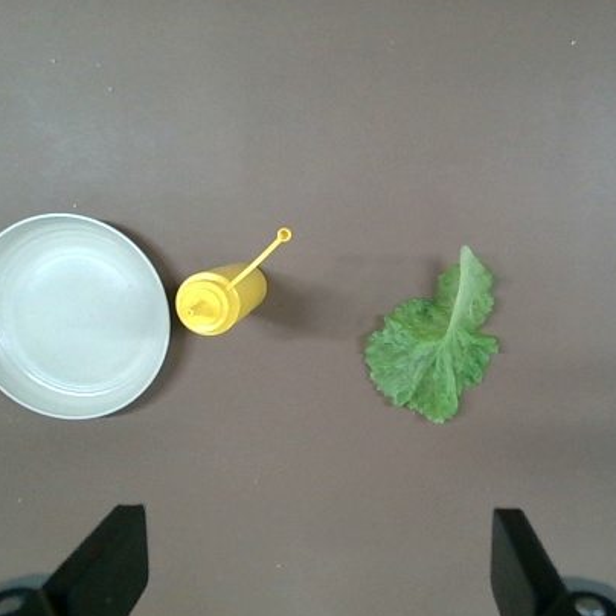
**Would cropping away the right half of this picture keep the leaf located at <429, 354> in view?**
no

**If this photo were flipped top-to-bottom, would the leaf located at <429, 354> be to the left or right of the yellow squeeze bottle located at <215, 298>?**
right

